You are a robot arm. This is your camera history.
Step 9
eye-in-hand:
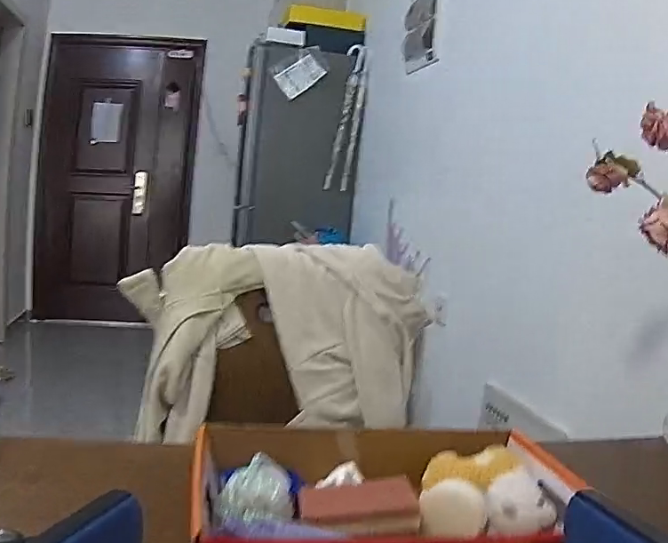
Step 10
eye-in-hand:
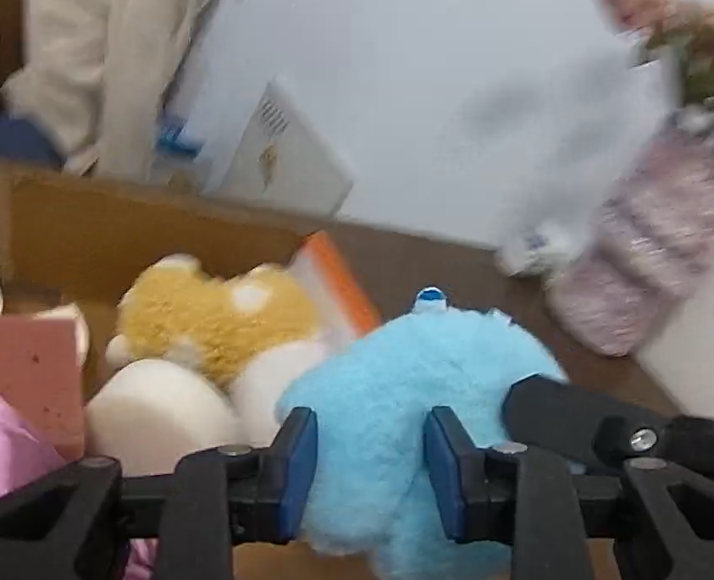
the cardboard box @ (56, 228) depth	0.9 feet
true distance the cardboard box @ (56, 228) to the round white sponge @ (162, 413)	0.4 feet
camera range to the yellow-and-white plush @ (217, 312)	1.0 feet
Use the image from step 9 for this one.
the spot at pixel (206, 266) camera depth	4.1 feet
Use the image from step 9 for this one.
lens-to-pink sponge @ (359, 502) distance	1.8 feet
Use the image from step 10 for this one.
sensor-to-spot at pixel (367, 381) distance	0.5 feet
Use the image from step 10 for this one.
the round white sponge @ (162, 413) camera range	0.7 feet
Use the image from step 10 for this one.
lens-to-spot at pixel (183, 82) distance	5.8 feet
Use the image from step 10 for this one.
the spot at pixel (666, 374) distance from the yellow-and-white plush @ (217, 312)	1.8 feet
